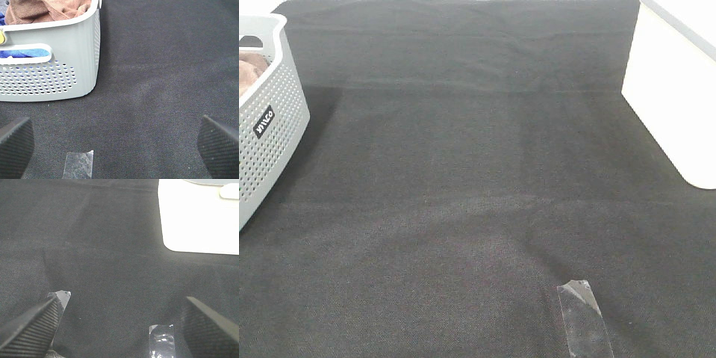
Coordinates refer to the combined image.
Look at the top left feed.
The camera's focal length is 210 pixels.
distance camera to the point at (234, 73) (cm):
47.4
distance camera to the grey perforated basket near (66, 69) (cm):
34.5
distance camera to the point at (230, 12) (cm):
61.8
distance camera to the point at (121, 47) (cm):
52.1
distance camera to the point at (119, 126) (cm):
39.2
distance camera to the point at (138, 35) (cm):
55.0
